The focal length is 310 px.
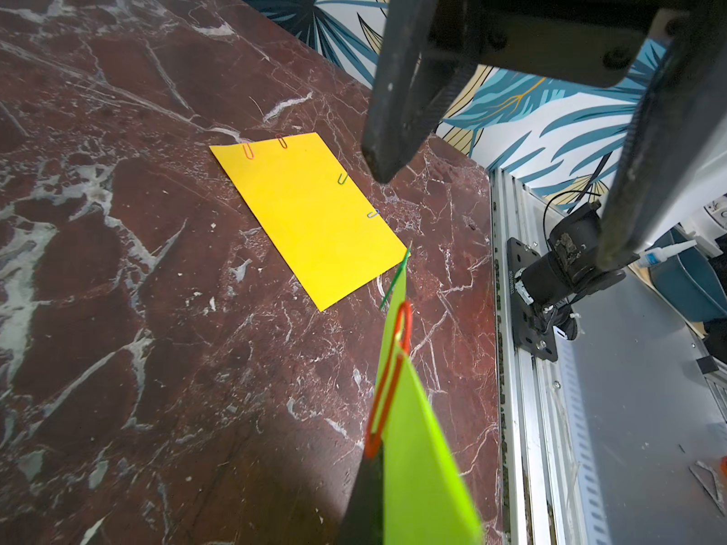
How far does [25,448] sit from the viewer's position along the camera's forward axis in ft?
0.613

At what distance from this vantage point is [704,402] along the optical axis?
1.712ft

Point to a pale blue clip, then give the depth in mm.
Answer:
(373,215), 406 mm

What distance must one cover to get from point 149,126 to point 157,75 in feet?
0.286

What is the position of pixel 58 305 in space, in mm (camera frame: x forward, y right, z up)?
(226, -209, -21)

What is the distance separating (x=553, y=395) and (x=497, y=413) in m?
0.104

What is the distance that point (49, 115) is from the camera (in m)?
0.293

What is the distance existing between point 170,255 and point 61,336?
3.38 inches

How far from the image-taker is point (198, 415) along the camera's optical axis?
22.6 centimetres

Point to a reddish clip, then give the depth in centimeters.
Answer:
(248, 151), 37.0 centimeters

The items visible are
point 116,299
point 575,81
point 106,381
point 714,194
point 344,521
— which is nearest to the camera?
point 344,521

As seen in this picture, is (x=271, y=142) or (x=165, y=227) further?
(x=271, y=142)

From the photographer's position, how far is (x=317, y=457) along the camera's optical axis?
241mm

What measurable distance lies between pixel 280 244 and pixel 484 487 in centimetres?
29.8

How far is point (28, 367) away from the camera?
0.204 m

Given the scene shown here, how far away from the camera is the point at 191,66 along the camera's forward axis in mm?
404

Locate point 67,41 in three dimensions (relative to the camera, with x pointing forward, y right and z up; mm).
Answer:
(342, -310, 229)

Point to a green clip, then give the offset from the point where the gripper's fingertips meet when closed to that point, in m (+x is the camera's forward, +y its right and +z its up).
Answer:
[341,178], offset (0.322, -0.034, 0.170)

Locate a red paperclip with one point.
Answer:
(389, 378)

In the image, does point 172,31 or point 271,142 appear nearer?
point 271,142

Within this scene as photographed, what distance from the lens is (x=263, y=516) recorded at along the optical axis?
21.1 centimetres
